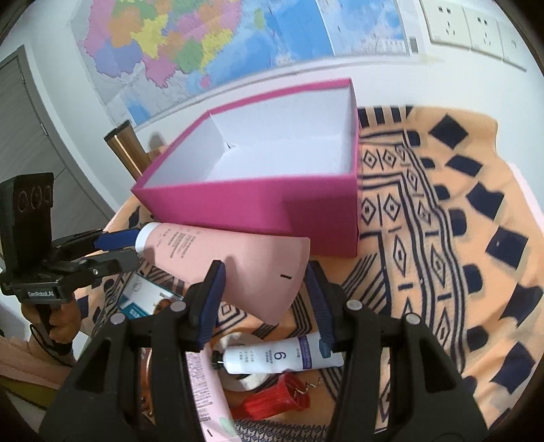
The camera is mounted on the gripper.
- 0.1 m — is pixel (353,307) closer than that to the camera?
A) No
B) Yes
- B
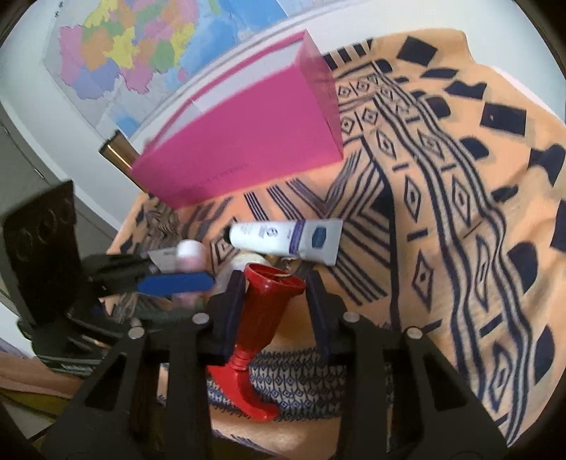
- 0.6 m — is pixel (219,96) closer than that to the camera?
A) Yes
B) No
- A
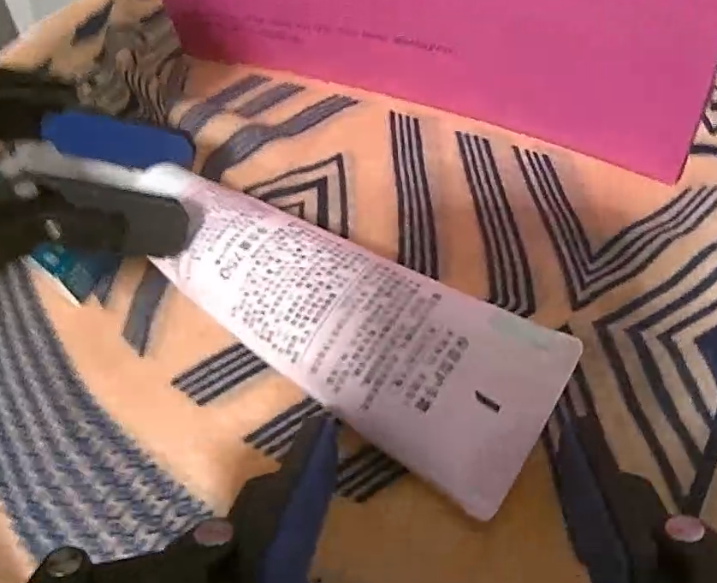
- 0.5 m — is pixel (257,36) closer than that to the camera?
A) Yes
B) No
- A
